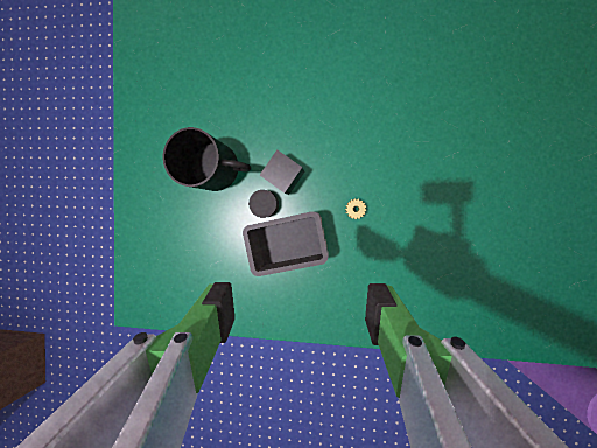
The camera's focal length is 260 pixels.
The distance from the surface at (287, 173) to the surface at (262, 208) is 3.0 inches.
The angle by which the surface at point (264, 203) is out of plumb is 90 deg.
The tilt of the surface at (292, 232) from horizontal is 0 deg.
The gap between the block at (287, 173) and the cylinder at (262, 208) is 0.5 inches.
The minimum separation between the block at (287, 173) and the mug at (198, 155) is 0.7 inches.
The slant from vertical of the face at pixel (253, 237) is 3 deg.
